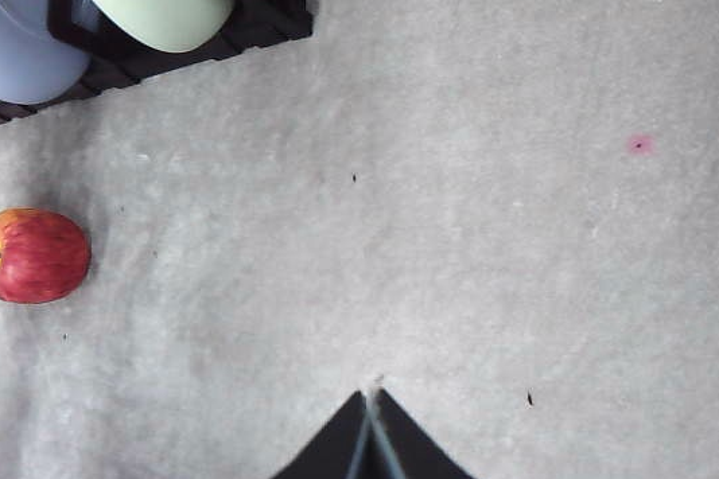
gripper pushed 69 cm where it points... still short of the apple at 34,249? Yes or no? no
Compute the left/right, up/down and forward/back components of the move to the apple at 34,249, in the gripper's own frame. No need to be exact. 25 cm to the left, 6 cm down, 31 cm forward
